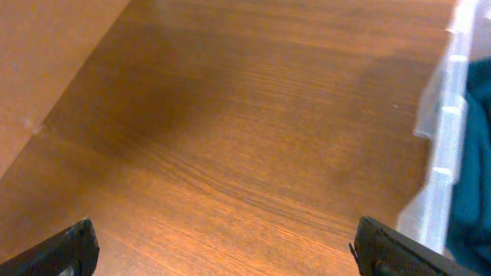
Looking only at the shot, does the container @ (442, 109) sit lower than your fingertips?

no

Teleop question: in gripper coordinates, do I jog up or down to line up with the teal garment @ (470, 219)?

down

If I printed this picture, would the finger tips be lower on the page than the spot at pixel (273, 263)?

no

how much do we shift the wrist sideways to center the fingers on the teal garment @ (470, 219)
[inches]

right 7.3in

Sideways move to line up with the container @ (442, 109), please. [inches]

right 6.4in

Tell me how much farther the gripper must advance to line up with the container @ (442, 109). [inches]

4.7in

